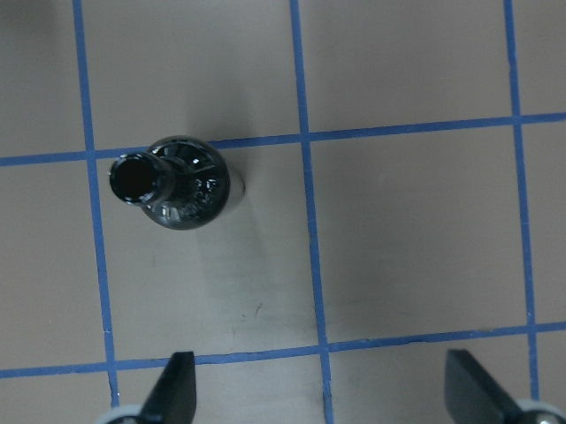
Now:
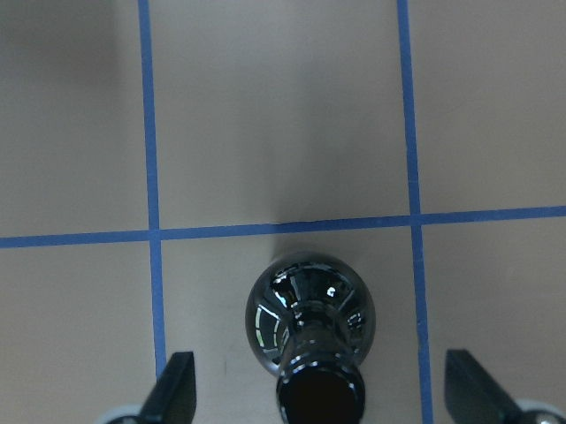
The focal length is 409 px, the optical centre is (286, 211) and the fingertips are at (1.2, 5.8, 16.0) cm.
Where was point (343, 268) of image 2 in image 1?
[212, 152]
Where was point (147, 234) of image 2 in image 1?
[84, 154]
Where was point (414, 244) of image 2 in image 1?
[304, 157]
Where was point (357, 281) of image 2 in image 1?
[220, 162]
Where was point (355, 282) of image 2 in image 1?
[218, 162]
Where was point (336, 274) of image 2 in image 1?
[204, 152]
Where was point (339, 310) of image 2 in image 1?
[195, 171]
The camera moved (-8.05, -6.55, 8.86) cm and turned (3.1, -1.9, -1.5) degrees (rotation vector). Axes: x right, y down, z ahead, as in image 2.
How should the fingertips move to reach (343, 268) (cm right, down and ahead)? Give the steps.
In image 1: (212, 152)
Lens distortion: small
Corrected for the turn = (212, 152) rotated by (-3.1, 1.9, 1.5) degrees = (228, 173)
Shift in x = 228 - 343 = -115 px
Pixels from centre = 228 - 286 = -58 px
Depth = (focal length · move right - pixels from centre · move ahead) / shift = (409 · (-8.05) - (-58) · 8.86) / (-115) = (-3292.45 - (-513.88)) / (-115) = -2778.57 / (-115) = 24.2 cm
Right of the camera = (x - centre x) · depth / focal length = (343 - 286) · 24.2 / 409 = 3.4 cm
Down from the camera = (y - centre y) · depth / focal length = (268 - 211) · 24.2 / 409 = 3.4 cm
Offset = (right, down, depth) - fingertips = (3.4, 3.4, 24.2) - (1.2, 5.8, 16.0) = (2.2, -2.4, 8.2) cm
Between the fingers? no
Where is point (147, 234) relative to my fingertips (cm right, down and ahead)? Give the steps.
In image 1: (84, 154)
Lens distortion: small
Corrected for the turn = (84, 154) rotated by (-3.1, 1.9, 1.5) degrees = (103, 172)
Shift in y = 172 - 234 = -62 px
Pixels from centre = 172 - 211 = -39 px
Depth = (focal length · move down - pixels from centre · move ahead) / shift = (409 · (-6.55) - (-39) · 8.86) / (-62) = (-2678.95 - (-345.54)) / (-62) = -2333.41 / (-62) = 37.6 cm
Right of the camera = (x - centre x) · depth / focal length = (147 - 286) · 37.6 / 409 = -12.8 cm
Down from the camera = (y - centre y) · depth / focal length = (234 - 211) · 37.6 / 409 = 2.1 cm
Offset = (right, down, depth) - fingertips = (-12.8, 2.1, 37.6) - (1.2, 5.8, 16.0) = (-14.0, -3.7, 21.6) cm
Between the fingers? no
